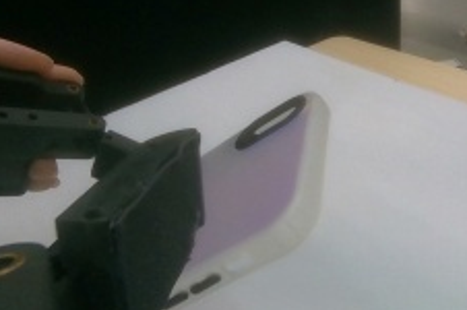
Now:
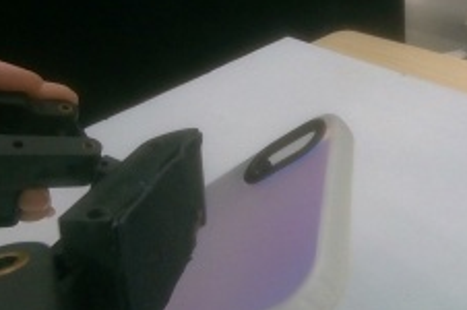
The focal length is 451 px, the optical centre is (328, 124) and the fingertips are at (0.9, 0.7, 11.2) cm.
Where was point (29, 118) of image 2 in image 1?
[42, 95]
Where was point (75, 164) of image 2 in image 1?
[81, 137]
